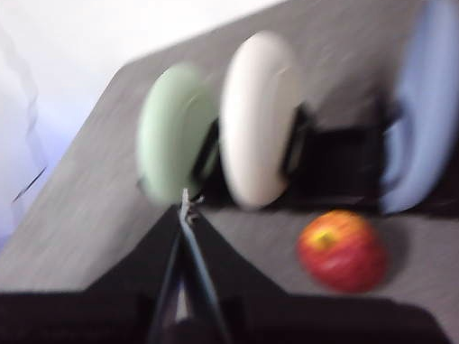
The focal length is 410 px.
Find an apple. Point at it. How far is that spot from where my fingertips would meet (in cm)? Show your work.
Where the fingertips would meet: at (183, 215), depth: about 13.4 cm
Apple: at (340, 248), depth: about 35.8 cm
Forward = object depth - fingertip depth = 35.8 - 13.4 = 22.4 cm
Right of the fingertips: about 13.7 cm
Down from the fingertips: about 7.2 cm
Straight-line distance = sqrt(forward^2 + right^2 + down^2) = sqrt(22.4^2 + 13.7^2 + 7.2^2) = 27.2 cm
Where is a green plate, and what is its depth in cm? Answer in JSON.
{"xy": [179, 108], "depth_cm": 51.2}
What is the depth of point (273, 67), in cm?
41.7
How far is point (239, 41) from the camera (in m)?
0.847
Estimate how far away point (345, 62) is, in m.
0.601
